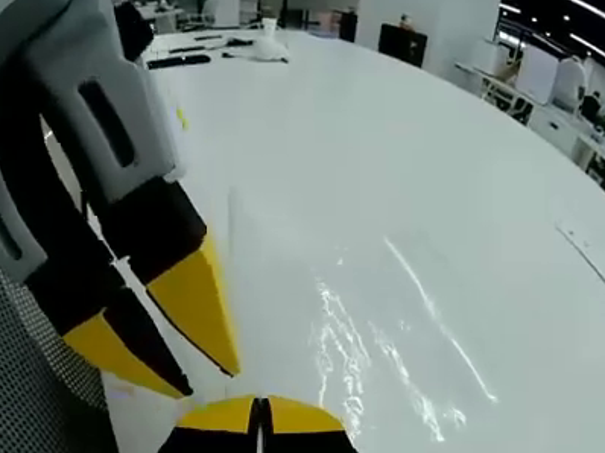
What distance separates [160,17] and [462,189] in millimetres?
4264

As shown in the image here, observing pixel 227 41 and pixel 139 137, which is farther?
pixel 227 41

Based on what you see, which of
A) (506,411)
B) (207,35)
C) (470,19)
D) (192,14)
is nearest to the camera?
(506,411)

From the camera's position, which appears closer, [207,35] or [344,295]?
[344,295]

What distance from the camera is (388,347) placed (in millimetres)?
207

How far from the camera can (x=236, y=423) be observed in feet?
0.252

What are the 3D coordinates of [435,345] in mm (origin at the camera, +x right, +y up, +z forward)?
(101, -86, 212)

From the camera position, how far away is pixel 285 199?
0.315m

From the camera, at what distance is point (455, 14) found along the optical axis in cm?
192.3

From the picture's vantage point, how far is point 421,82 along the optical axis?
93.3 centimetres

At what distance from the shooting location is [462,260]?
0.290 metres

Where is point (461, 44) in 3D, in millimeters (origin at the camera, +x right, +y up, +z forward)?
(1350, 1470, 2087)

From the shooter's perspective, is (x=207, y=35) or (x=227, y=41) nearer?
(x=227, y=41)

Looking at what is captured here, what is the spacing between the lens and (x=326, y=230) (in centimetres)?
28.9

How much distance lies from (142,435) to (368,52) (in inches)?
58.87

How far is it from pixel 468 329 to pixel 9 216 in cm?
29.0

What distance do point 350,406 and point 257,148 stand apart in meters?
0.311

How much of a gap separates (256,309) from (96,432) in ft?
0.445

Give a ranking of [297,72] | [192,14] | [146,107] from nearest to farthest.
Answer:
[146,107]
[297,72]
[192,14]

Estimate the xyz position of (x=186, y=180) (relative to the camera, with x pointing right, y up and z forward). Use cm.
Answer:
(-12.0, 4.9, 31.5)

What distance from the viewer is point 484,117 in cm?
78.1

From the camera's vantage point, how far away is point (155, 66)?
2.202 ft

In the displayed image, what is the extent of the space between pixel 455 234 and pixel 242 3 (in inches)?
227.57
